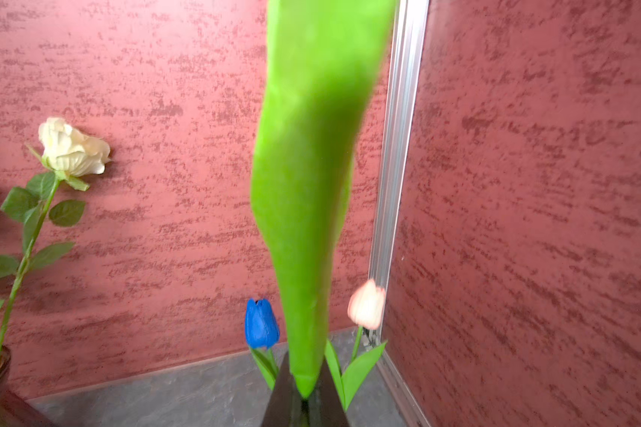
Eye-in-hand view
- the stem located at (x=47, y=205) depth value: 31cm
- gripper opening for the blue tulip: 3cm
- the blue tulip camera distance: 24cm
